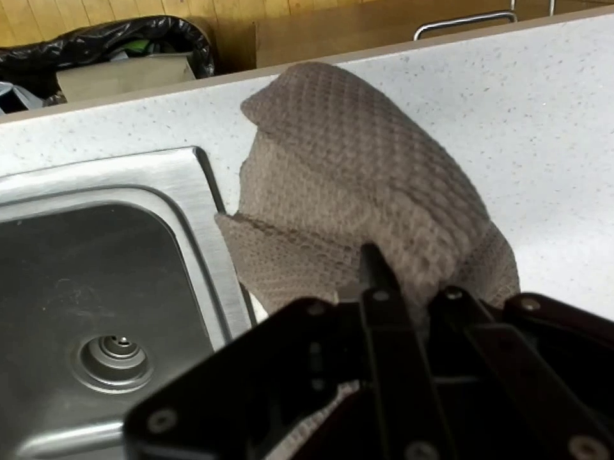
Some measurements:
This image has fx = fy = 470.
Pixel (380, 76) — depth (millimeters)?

356 mm

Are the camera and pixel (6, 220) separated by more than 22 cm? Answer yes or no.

Yes

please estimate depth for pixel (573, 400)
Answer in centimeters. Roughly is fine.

8 cm

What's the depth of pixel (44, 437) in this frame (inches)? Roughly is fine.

26 in

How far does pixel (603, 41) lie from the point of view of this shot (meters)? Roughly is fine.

0.36 m

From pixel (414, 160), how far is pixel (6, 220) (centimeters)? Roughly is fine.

36 cm

